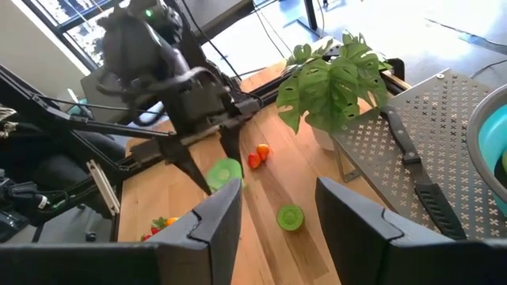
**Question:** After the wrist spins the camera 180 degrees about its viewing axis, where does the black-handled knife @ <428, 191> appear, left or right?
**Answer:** left

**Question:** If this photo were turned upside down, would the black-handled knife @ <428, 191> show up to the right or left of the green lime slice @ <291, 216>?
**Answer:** left

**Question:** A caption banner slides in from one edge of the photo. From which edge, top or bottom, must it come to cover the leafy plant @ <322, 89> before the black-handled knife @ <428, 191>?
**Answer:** top

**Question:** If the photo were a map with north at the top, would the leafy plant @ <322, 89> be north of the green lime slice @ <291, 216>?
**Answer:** yes

